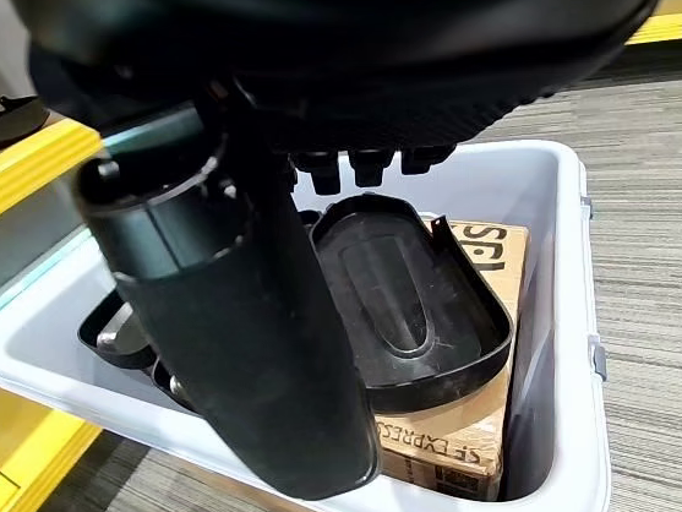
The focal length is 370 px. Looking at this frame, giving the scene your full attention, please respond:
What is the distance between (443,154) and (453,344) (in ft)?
0.653

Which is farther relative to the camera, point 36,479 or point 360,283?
point 36,479

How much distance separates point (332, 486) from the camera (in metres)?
0.097

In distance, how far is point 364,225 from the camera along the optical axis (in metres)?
0.419

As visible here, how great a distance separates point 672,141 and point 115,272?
1.408 m

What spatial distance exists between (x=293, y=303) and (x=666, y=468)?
2.403 feet

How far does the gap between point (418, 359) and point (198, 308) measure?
0.757 feet

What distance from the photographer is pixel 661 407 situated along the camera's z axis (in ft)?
1.928

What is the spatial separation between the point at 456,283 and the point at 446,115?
0.278 metres

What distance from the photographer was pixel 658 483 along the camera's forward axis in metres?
0.515

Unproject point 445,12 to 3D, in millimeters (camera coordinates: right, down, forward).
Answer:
(13, -29, 47)

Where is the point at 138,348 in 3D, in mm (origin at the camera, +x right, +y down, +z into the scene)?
(-232, 106, 413)

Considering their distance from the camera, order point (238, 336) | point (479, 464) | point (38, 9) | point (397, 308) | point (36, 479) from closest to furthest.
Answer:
point (38, 9)
point (238, 336)
point (479, 464)
point (397, 308)
point (36, 479)

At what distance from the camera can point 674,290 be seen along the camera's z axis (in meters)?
0.731

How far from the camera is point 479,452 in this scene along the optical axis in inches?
8.91

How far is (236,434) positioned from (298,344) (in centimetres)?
2.7

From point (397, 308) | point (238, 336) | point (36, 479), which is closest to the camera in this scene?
point (238, 336)

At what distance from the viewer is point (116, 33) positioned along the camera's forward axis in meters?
0.047

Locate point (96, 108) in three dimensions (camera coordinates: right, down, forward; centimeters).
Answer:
(-3.7, -2.2, 5.6)

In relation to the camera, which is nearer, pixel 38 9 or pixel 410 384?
pixel 38 9

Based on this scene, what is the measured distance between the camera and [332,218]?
0.439 metres

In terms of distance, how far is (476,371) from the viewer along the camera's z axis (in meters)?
0.237
